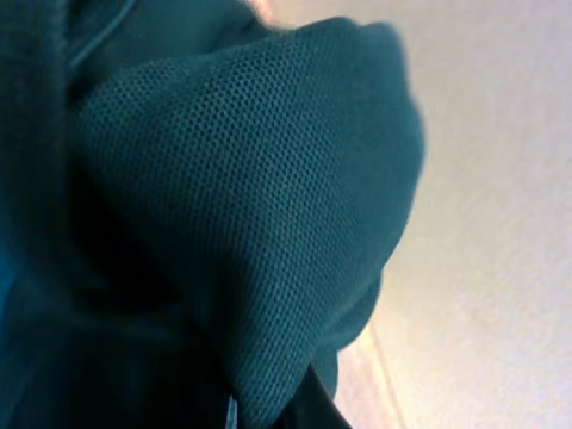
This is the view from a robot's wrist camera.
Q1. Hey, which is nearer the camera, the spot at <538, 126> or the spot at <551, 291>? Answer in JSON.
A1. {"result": "spot at <538, 126>"}

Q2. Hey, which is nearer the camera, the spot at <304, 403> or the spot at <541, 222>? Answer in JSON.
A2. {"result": "spot at <304, 403>"}

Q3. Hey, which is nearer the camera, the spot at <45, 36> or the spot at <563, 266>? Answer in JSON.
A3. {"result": "spot at <45, 36>"}

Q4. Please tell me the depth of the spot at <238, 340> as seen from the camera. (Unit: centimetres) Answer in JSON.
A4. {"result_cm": 7.6}

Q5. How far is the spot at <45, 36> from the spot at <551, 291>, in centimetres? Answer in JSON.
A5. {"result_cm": 32.0}

